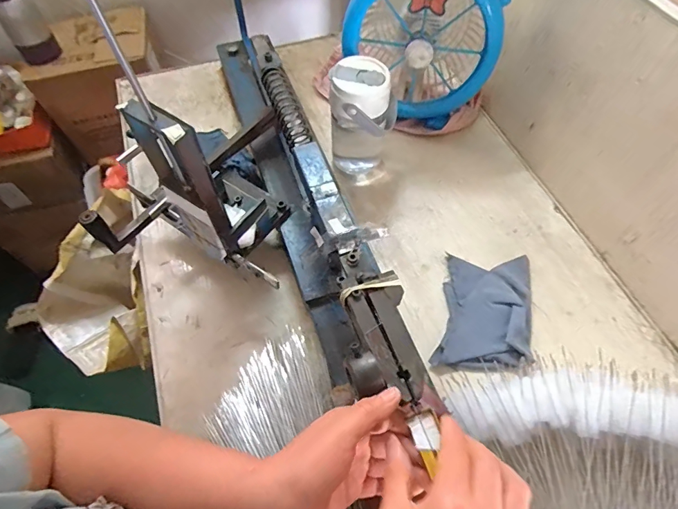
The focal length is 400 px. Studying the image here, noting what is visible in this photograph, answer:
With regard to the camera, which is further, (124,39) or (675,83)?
(124,39)

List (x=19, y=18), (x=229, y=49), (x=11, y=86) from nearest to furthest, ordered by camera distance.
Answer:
(x=229, y=49)
(x=19, y=18)
(x=11, y=86)

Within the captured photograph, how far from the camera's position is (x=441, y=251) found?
57.3 cm

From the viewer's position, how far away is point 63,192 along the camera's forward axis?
111.4 cm

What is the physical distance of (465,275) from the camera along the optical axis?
0.55 meters

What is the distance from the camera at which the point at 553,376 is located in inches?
16.51

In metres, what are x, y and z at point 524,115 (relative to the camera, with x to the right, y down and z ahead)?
(0.294, -0.222, 0.641)

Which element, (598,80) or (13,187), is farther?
(13,187)

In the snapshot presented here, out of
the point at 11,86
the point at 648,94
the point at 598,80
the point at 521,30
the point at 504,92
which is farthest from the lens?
the point at 11,86

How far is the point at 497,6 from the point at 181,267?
564 millimetres

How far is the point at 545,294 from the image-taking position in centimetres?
54.1

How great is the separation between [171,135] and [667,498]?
564 millimetres

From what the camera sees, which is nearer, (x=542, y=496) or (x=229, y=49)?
(x=542, y=496)

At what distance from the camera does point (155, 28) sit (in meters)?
1.04

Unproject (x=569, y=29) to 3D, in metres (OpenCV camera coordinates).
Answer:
(0.298, -0.292, 0.522)

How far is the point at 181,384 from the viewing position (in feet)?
1.57

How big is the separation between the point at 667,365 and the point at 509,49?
0.50 meters

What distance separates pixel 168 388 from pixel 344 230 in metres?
0.29

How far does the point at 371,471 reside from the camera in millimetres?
322

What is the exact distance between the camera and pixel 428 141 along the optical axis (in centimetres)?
68.1

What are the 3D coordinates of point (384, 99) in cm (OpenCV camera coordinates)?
(6.0, -20.5, 53.4)

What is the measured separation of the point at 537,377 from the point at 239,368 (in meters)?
0.33

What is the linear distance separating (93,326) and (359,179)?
496 millimetres
